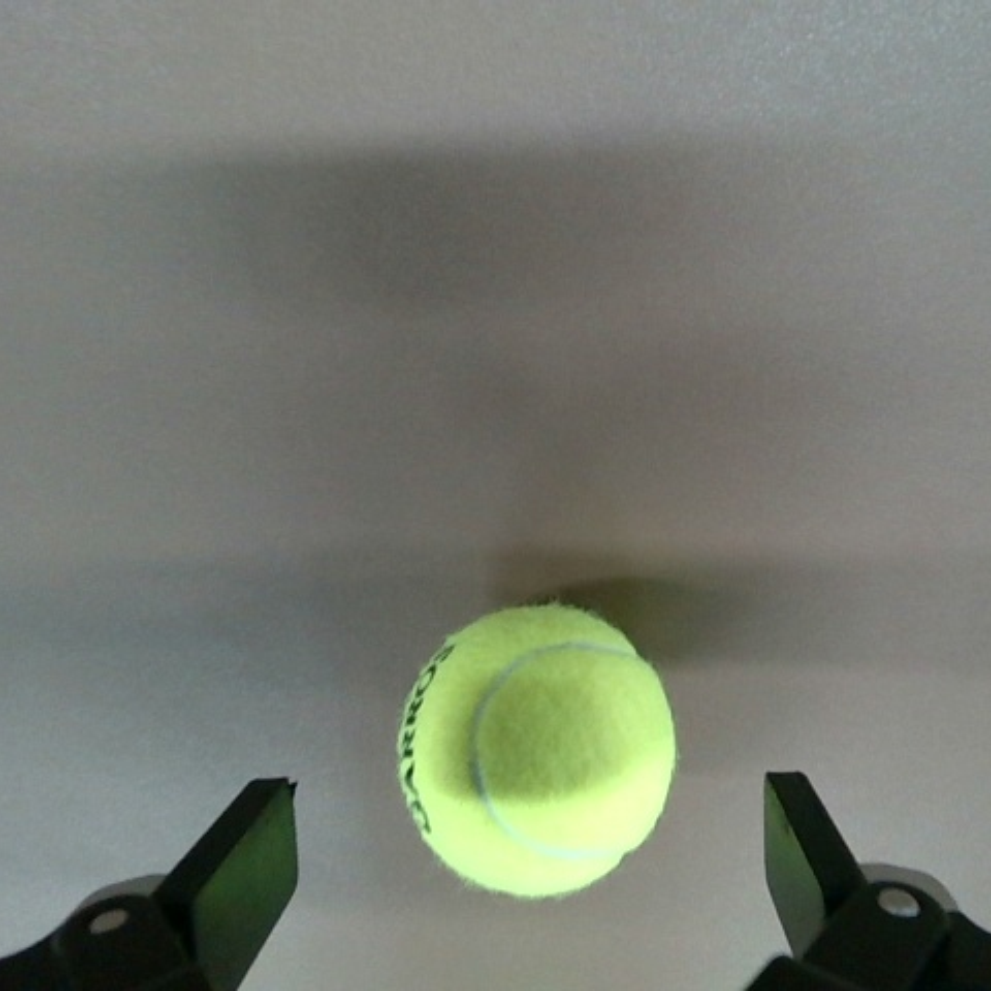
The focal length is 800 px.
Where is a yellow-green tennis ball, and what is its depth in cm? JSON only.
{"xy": [539, 727], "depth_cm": 16.8}
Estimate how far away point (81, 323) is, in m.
0.191
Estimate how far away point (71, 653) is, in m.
0.240
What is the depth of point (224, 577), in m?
0.221
